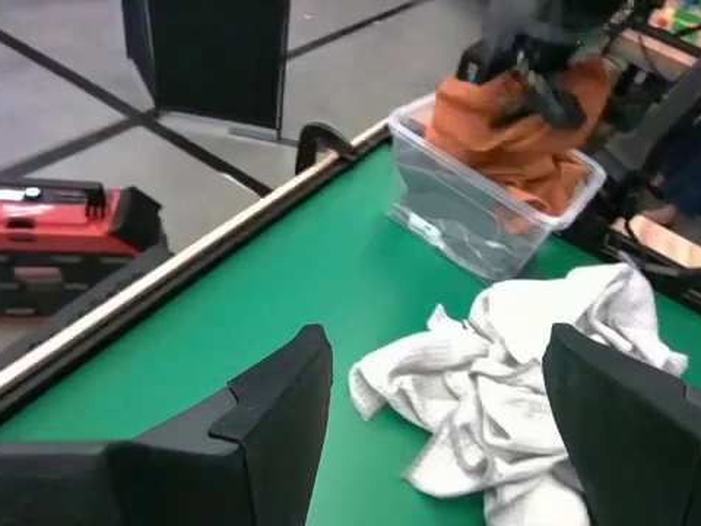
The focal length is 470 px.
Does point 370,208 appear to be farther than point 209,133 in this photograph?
No

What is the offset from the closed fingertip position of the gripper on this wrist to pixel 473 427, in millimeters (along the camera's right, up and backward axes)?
(97, -136, -329)

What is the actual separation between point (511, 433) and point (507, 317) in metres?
0.138

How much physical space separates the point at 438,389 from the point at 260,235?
0.294 metres

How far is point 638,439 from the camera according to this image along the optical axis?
2.60 inches

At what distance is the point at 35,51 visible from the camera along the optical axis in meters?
2.270

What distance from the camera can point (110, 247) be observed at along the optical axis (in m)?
1.170

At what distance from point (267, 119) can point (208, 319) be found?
67.52 inches

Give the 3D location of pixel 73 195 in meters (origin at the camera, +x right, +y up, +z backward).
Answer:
(-0.649, 0.160, -1.172)

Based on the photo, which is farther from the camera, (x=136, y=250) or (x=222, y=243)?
(x=136, y=250)

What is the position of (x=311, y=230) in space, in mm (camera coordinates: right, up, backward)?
(-50, 44, -640)

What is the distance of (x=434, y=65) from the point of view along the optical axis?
119.69 inches

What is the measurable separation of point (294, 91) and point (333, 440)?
231.5cm

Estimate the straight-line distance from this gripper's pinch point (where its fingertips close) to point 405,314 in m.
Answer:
0.464

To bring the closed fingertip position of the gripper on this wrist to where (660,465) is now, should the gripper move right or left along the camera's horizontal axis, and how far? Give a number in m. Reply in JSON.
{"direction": "right", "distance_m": 0.023}

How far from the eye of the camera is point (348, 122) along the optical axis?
2.375 meters

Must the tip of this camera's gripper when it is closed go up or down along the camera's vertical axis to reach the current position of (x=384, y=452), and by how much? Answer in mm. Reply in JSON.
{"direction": "down", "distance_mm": 160}

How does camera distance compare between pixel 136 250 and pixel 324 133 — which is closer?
pixel 324 133

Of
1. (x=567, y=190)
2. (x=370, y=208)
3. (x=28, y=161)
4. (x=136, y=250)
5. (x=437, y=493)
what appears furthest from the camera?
(x=28, y=161)

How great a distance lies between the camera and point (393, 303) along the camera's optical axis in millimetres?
577

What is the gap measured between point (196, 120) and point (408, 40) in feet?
5.840

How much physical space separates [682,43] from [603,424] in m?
1.968

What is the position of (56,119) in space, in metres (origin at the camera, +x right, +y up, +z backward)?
(-1.158, 0.570, -1.973)

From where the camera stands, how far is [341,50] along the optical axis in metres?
2.926

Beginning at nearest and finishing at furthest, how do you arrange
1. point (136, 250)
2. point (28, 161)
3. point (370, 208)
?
point (370, 208)
point (136, 250)
point (28, 161)

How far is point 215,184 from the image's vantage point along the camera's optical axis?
1.874 meters

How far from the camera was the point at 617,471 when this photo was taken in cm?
7.2
